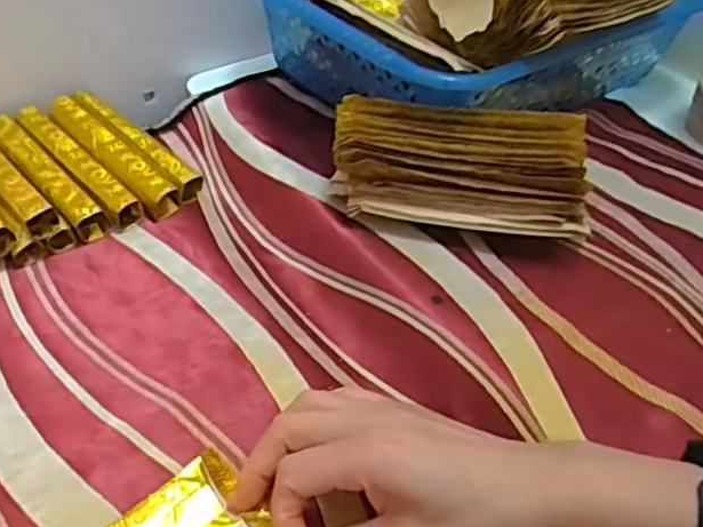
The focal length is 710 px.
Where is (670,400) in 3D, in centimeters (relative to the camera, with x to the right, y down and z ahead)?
(16.4, 7.1, 37.4)

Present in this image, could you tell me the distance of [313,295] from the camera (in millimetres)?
438

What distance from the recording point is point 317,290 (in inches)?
17.39

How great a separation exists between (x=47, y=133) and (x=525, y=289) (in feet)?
1.112

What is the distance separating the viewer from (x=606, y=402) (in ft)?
1.235

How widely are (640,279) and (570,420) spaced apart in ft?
0.418

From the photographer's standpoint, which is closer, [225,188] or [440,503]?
[440,503]

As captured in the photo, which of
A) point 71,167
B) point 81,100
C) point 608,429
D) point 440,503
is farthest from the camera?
point 81,100

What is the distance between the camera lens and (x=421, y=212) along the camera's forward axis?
18.01 inches

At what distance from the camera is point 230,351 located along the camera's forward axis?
0.392 metres

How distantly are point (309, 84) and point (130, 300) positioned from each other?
228mm

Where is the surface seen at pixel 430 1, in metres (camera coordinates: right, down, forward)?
(0.053, -0.177, 0.494)

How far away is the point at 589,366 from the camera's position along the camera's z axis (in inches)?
15.49

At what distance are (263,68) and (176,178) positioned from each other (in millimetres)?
163

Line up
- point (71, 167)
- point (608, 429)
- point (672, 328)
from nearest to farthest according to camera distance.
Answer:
point (608, 429), point (672, 328), point (71, 167)

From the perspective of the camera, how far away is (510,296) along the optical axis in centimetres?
42.6

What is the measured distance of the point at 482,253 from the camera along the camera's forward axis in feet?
1.481

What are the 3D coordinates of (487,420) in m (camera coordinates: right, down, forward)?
(0.071, 0.082, 0.375)

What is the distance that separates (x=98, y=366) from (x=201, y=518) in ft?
0.357

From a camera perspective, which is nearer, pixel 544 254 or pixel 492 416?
pixel 492 416

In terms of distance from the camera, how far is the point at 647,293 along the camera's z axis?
0.444 metres

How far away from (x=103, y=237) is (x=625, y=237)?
0.340m

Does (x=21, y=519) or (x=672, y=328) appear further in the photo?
(x=672, y=328)
